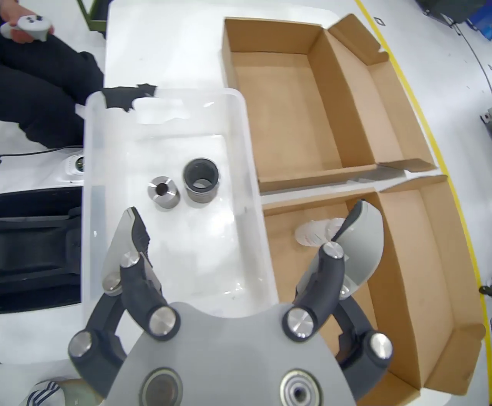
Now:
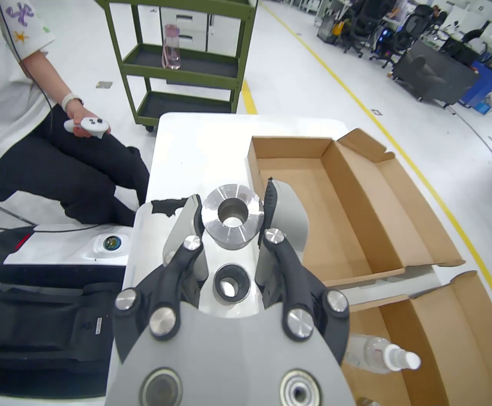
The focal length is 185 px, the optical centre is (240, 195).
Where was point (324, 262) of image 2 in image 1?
[300, 163]
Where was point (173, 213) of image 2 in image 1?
[131, 107]
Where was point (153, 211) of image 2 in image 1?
[107, 105]
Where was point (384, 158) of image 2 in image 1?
[377, 60]
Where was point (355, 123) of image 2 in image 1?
hidden
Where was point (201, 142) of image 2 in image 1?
[163, 33]
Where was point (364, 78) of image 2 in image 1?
out of view
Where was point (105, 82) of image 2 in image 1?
out of view
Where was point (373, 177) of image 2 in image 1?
[361, 77]
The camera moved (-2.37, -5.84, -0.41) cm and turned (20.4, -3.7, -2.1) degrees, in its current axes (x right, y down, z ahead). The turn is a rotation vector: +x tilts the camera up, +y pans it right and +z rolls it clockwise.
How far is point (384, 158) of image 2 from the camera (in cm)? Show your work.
Same point in image 1: (377, 60)
Lens distortion: too large to triangulate
Depth by eye ≈ 52.0 cm
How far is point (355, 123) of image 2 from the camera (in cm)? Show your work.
Same point in image 1: hidden, so can't triangulate
Depth by eye ≈ 173.1 cm
